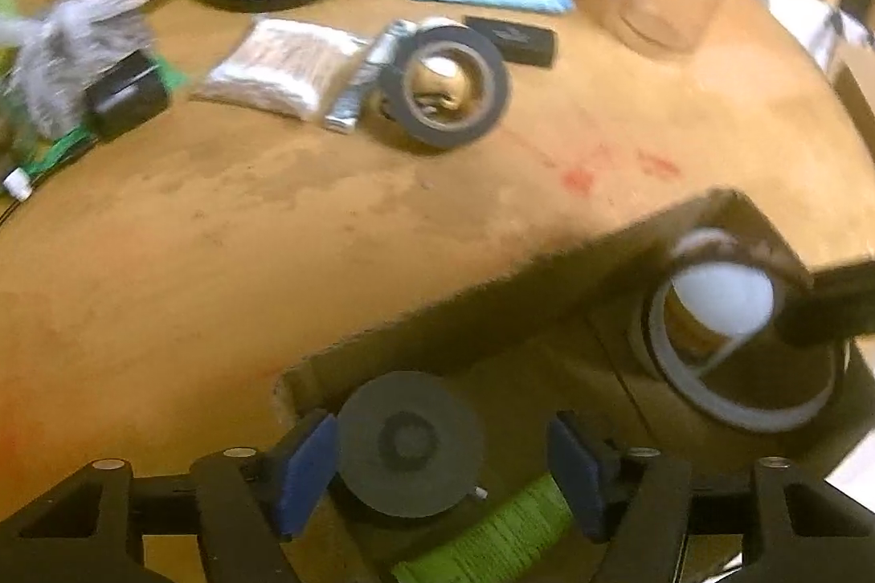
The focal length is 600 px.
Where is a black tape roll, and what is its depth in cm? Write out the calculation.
Pixel: (459, 43)
Edges: (402, 40), (490, 128)
Size in the image = √((490 − 402)² + (128 − 40)²) = 124 px
Real size ≈ 7.5 cm
Distance from the camera = focal length × real size / size in the image = 600 × 7.5 / 124 = 36.3 cm
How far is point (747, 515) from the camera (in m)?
0.08
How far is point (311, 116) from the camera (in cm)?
36.5
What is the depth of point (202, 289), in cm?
29.7
